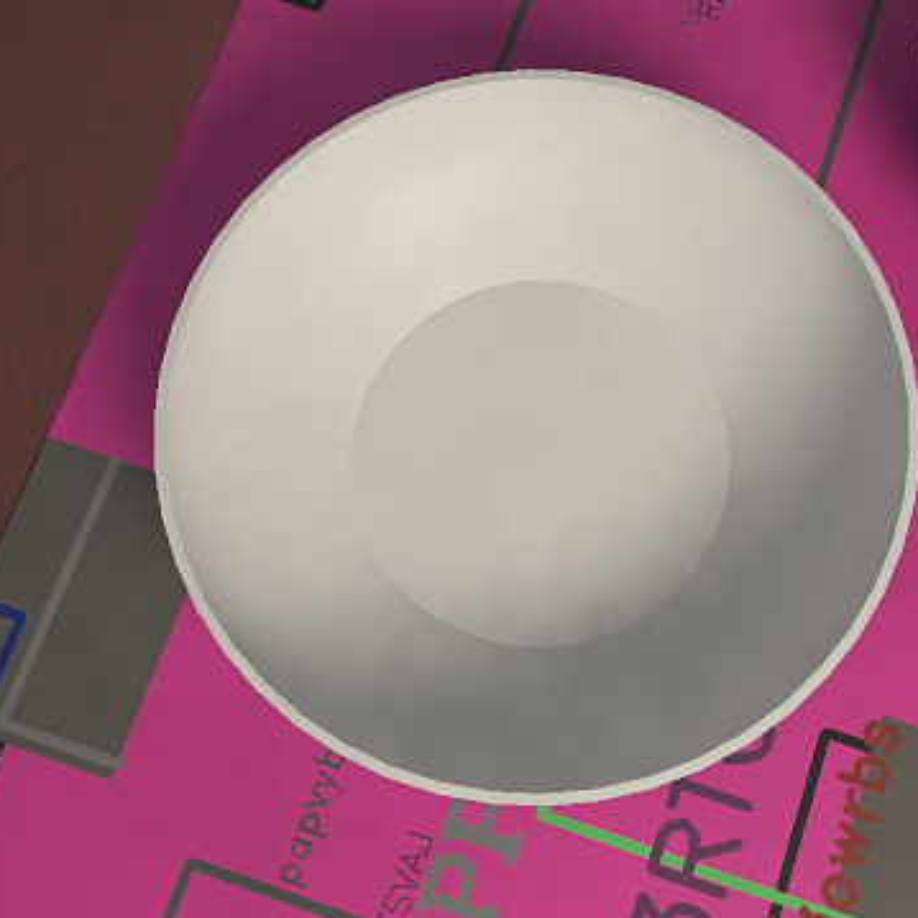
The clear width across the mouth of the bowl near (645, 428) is 186 mm.
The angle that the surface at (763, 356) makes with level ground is 33 degrees.
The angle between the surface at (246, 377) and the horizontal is 46 degrees.
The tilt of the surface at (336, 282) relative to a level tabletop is 38 degrees.
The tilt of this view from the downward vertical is 16 degrees.
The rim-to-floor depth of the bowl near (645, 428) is 43 mm.
